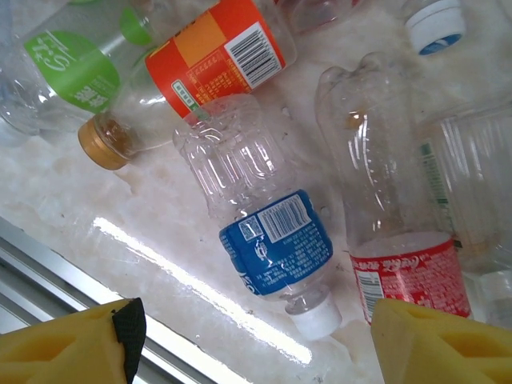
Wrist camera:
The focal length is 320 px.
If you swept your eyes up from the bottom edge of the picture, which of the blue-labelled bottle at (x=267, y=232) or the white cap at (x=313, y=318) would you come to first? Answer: The white cap
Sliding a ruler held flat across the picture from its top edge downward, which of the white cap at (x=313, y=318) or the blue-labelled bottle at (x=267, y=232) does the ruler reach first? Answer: The blue-labelled bottle
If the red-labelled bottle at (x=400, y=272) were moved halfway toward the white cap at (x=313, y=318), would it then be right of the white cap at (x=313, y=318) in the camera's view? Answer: Yes
